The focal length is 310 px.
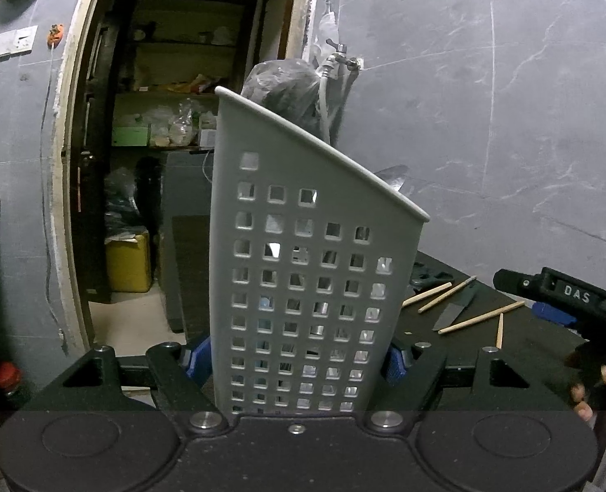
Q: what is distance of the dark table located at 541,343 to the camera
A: Roughly 11.4 in.
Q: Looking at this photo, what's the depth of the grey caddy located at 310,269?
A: Looks like 3.9 in.
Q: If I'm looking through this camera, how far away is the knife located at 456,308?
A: It's roughly 14.4 in from the lens.
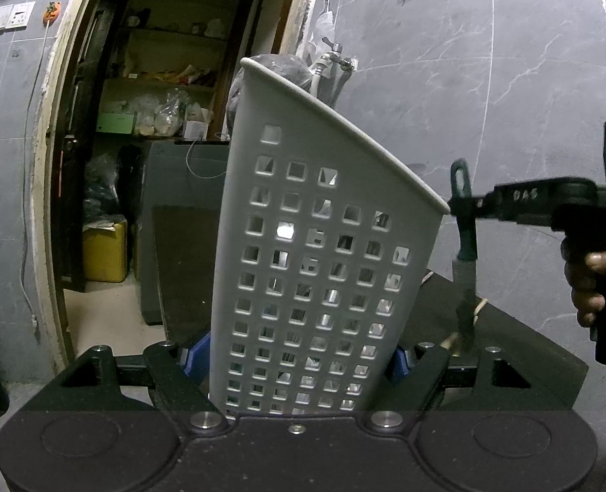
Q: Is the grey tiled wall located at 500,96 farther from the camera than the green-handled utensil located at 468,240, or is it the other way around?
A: The grey tiled wall is further.
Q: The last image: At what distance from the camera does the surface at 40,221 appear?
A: Around 26.4 in.
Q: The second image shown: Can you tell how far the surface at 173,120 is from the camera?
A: About 73.9 in from the camera.
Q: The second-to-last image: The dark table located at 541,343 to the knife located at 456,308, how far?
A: About 5.2 in apart.
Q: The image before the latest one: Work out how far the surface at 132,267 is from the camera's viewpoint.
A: That's 63.6 in.
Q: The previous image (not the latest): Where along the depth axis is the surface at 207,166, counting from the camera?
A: Close to 48.1 in.
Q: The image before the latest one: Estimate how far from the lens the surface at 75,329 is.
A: Roughly 32.0 in from the viewpoint.
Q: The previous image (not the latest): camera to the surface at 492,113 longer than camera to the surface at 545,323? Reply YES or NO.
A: YES
